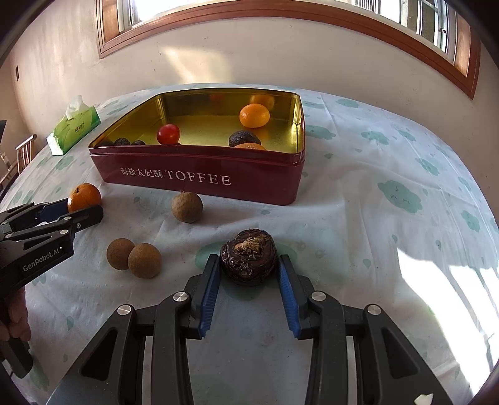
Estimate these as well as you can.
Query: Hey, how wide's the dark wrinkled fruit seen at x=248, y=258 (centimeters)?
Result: 3.5 centimeters
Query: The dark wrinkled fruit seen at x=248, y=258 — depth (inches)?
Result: 4.2 inches
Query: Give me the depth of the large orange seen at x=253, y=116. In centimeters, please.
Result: 23.2 centimeters
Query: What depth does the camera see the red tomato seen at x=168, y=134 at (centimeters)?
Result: 21.0 centimeters
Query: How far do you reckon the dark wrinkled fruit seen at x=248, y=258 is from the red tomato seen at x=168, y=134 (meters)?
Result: 0.187 meters
